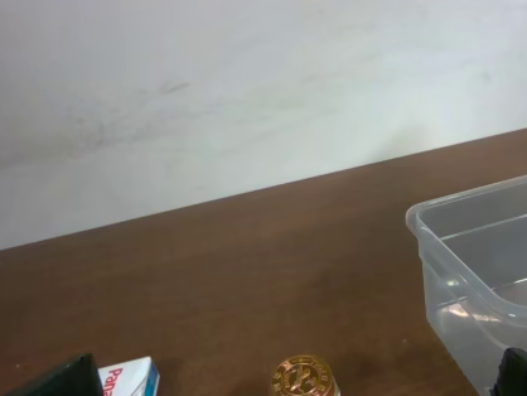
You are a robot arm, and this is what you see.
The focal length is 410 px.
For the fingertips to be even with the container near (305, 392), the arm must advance 9.9cm.
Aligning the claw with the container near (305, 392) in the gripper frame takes 0.2cm to the right and 11.7cm down.
